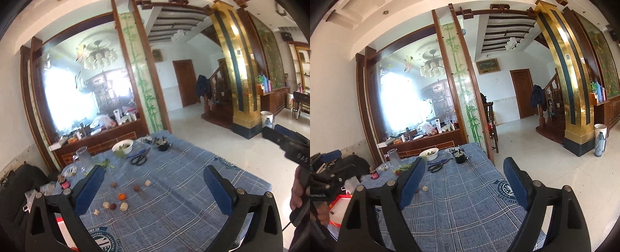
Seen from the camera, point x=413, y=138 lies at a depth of 133 centimetres.
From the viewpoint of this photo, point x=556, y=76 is 219 centimetres away.
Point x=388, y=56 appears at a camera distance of 128 centimetres.
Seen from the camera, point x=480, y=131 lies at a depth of 142 centimetres.
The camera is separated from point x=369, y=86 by 130 centimetres.
